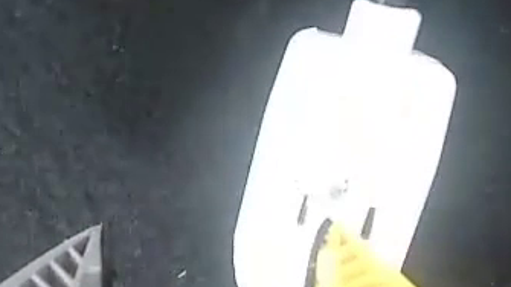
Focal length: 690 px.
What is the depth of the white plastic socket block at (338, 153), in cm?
12.3
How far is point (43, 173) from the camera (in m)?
0.146
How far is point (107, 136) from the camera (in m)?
0.142
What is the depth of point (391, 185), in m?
0.124
